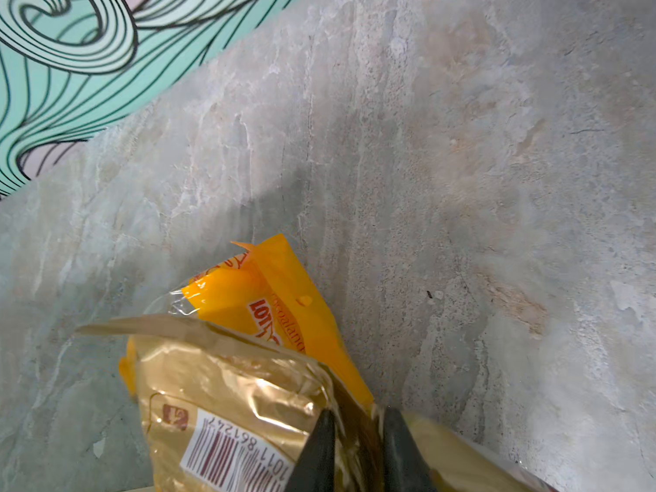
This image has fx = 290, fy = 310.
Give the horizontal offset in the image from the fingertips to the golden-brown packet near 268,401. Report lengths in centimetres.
Estimate: 3.0 centimetres left.
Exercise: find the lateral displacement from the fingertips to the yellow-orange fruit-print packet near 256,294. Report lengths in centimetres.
Maybe 5.7 centimetres left.
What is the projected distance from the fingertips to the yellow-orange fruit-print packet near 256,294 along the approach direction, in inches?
The yellow-orange fruit-print packet near 256,294 is 3.3 inches ahead.
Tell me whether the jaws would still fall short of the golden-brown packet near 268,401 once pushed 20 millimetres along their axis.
no
